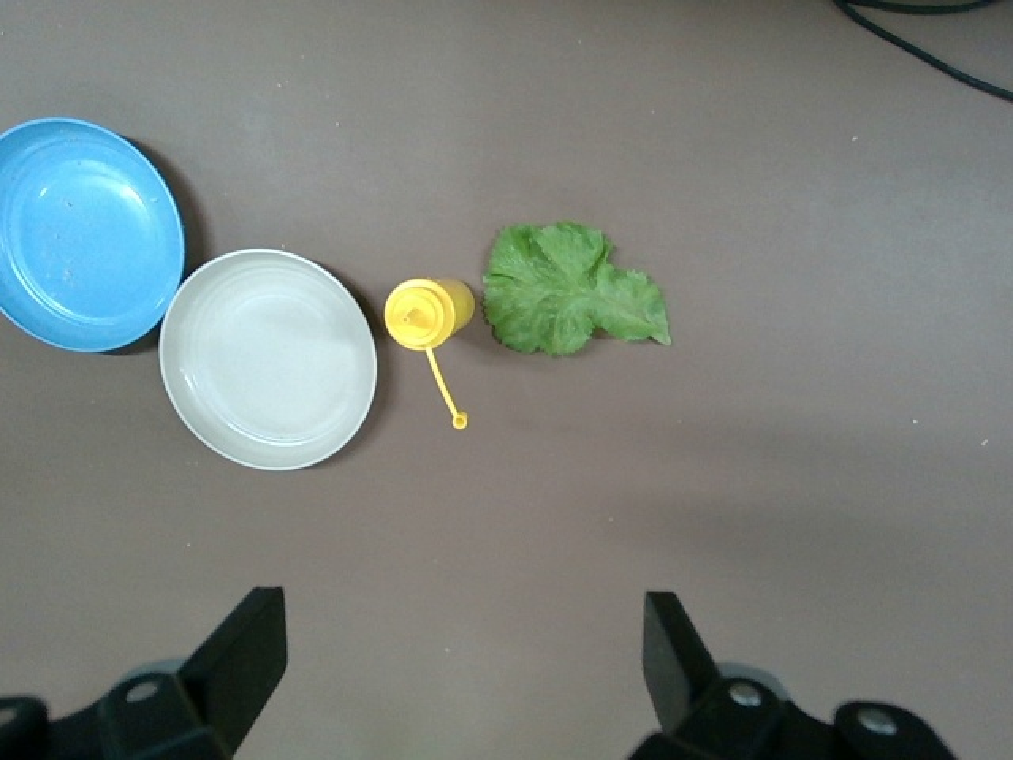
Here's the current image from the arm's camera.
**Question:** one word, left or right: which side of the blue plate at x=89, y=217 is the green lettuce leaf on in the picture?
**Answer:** Right.

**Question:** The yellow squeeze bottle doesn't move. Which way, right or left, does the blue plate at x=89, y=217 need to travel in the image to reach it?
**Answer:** Right.

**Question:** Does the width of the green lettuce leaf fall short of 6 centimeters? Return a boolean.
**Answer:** False

